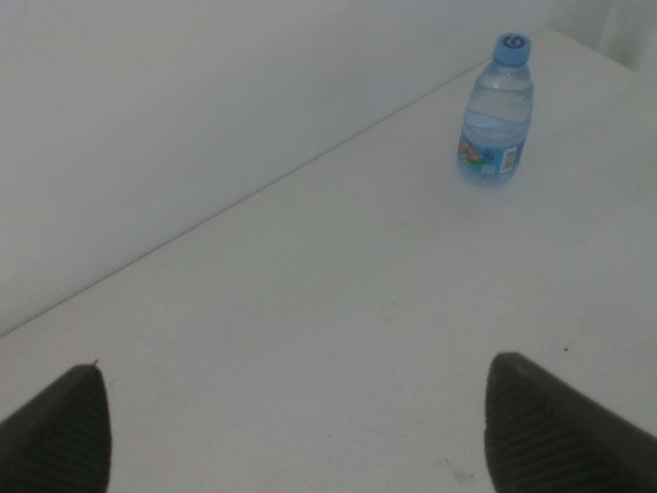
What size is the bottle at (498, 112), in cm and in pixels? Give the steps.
Actual size ≈ 15.1 cm
Endpoints: (480, 182), (520, 34)
Apparent size = √((520 − 480)² + (182 − 34)²) = 153 px
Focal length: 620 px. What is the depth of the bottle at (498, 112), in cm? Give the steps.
Depth = focal length × actual size ÷ apparent size = 620 × 15.1 ÷ 153 = 61.2 cm
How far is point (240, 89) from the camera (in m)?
0.626
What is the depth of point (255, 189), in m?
0.735
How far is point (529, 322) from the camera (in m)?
0.577
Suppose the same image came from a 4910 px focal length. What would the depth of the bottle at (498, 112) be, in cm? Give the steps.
Depth = focal length × actual size ÷ apparent size = 4910 × 15.1 ÷ 153 = 484.6 cm
